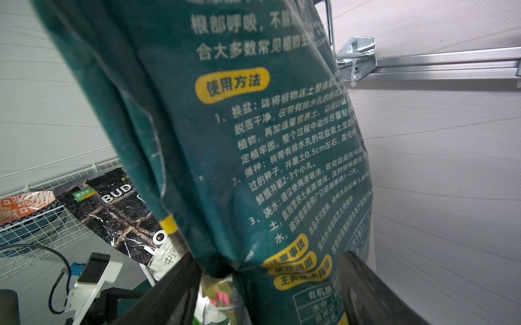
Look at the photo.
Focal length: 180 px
Question: What is the lateral distance, with direction, from the gripper tips to the tall dark green fertilizer bag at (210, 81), in centimeters? Round it.
Answer: 2 to the left

Question: How far ahead of the fingertips is the tall dark green fertilizer bag, measured along the gripper's pointing direction, in centimeters? Round it.
Answer: 1

